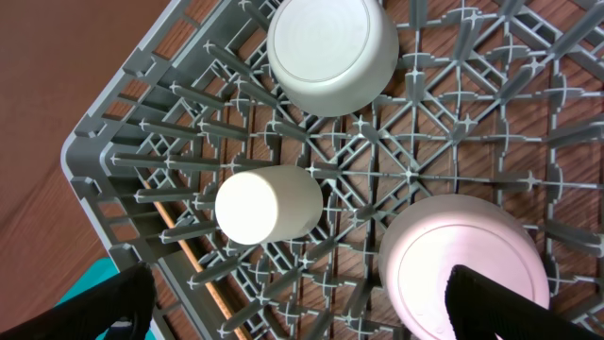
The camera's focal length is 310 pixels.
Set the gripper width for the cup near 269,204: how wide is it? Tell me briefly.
Measured across, the cup near 269,204 comes to 60 mm.
